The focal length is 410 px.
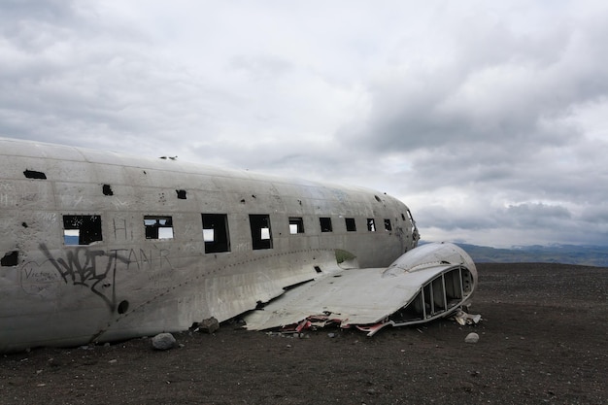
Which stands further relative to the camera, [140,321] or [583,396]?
[140,321]

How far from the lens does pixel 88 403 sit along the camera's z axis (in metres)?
6.17

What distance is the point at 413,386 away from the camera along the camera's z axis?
6926 mm

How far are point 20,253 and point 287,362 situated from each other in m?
5.71

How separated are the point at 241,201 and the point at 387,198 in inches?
389

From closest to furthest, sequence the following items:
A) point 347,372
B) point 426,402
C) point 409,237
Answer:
point 426,402 < point 347,372 < point 409,237

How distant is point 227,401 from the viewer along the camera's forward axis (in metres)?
6.27

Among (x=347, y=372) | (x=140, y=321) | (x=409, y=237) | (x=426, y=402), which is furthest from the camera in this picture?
(x=409, y=237)

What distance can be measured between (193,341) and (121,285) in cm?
217

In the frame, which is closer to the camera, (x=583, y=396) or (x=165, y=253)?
(x=583, y=396)

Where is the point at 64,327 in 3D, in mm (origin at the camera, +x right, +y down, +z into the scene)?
(-5034, 2634, 8648)

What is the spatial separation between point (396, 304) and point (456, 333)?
7.18 feet

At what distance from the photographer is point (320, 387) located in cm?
690

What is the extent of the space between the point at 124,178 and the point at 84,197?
3.76 ft

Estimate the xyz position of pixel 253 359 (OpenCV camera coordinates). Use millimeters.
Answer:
(-1055, 3254, 8508)

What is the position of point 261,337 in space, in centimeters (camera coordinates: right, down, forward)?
(-107, 341, 1038)

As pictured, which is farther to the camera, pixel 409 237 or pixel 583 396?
pixel 409 237

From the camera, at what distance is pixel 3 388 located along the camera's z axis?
22.2 ft

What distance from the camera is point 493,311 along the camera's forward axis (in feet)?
51.8

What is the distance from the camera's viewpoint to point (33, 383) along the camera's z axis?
23.2 feet

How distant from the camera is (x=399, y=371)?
7668 mm

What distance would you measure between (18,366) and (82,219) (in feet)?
10.3

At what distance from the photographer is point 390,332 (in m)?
10.4
